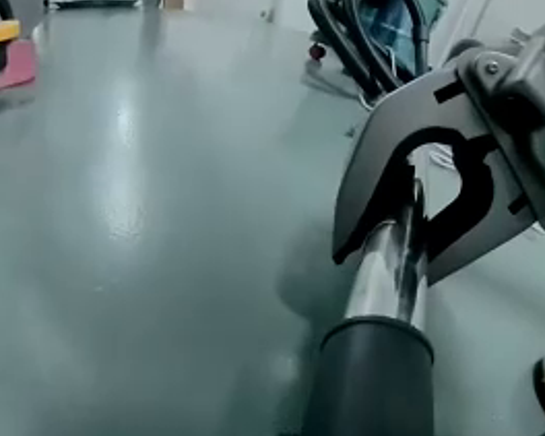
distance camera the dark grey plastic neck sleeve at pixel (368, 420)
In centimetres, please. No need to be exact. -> 8 centimetres
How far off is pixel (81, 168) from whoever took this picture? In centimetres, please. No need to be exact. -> 30 centimetres
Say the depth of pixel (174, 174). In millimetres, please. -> 313 millimetres
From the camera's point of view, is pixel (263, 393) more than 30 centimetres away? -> nope
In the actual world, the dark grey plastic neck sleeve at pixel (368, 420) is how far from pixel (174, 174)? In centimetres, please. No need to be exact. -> 28 centimetres
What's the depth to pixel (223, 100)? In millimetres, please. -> 511 millimetres
